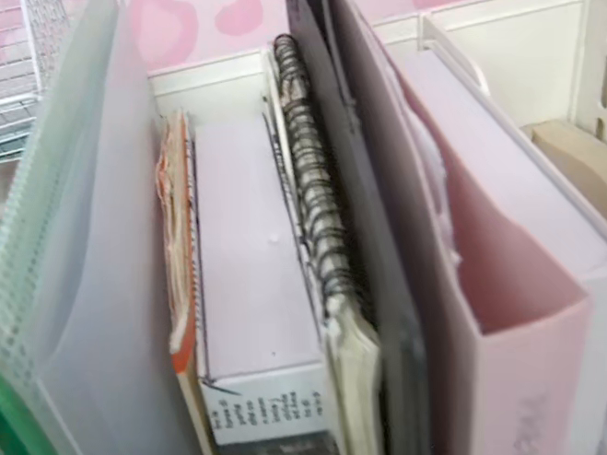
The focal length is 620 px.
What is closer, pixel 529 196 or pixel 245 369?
pixel 245 369

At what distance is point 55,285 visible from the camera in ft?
0.391

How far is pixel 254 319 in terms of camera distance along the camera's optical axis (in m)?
0.204

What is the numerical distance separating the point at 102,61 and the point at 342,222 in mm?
103

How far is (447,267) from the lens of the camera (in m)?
0.121

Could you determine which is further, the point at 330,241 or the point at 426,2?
the point at 426,2

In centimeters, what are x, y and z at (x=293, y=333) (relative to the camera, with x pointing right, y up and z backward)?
(-0.5, -3.1, -19.8)

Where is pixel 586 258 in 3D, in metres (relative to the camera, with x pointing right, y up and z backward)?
(0.075, -0.008, -0.188)

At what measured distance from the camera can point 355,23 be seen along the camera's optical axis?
219 mm

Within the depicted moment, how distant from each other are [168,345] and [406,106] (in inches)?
3.86

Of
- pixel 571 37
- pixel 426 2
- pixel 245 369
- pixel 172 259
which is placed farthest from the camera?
pixel 426 2

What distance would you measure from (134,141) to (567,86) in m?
0.250

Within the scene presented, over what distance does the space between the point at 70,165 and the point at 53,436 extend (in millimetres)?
70

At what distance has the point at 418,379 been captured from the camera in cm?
11.3

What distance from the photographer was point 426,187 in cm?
14.1

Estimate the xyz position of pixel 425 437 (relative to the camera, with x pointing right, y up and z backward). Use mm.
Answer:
(21, -36, -121)

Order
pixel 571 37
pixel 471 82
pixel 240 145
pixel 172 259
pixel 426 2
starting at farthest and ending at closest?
pixel 426 2
pixel 571 37
pixel 240 145
pixel 471 82
pixel 172 259

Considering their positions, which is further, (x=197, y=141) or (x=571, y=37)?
(x=571, y=37)

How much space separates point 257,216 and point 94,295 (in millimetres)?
121

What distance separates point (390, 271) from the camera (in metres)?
0.125

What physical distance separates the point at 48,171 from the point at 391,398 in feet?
0.302

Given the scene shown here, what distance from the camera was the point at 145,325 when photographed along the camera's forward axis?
176mm

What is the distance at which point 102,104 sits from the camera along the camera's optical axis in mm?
191
